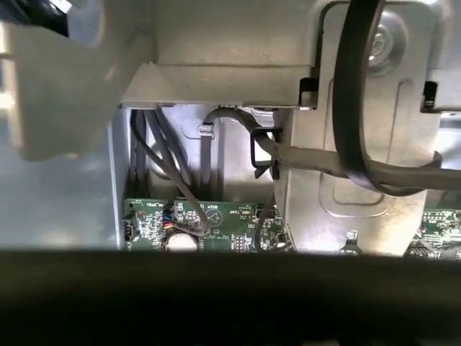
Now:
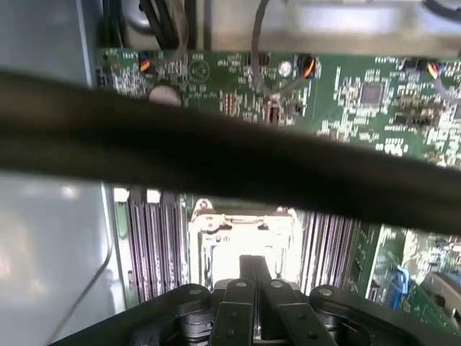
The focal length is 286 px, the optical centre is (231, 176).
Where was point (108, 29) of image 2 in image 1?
[134, 178]
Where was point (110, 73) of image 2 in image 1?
[135, 218]
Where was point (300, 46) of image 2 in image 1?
hidden
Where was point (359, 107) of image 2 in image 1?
hidden
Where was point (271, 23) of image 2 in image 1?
hidden
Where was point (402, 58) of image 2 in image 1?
hidden
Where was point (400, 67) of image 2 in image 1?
hidden
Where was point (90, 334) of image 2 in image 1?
on the gripper
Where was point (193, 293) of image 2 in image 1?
on the gripper
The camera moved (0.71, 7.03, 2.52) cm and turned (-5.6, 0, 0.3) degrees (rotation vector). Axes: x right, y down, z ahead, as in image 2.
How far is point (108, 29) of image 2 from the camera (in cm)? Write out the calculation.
In image 1: (134, 178)
Lens distortion: small
With the camera's turn undone = (134, 178) rotated by (5.6, 0, -0.3) degrees = (134, 150)
Disparity in y = 150 − 29 = 121 px
Pixels from centre = 150 − 176 = -26 px
Depth = (focal length × move down − pixels from centre × move ahead) ÷ disparity = (286 × 7.03 − (-26) × 2.52) ÷ 121 = (2010.58 − (-65.52)) ÷ 121 = 2076.1 ÷ 121 = 17.2 cm
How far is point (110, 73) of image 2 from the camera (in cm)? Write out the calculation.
In image 1: (135, 218)
Lens distortion: small
With the camera's turn undone = (135, 218) rotated by (5.6, 0, -0.3) degrees = (136, 190)
Disparity in y = 190 − 73 = 117 px
Pixels from centre = 190 − 176 = 14 px
Depth = (focal length × move down − pixels from centre × move ahead) ÷ disparity = (286 × 7.03 − 14 × 2.52) ÷ 117 = (2010.58 − 35.28) ÷ 117 = 1975.3 ÷ 117 = 16.9 cm
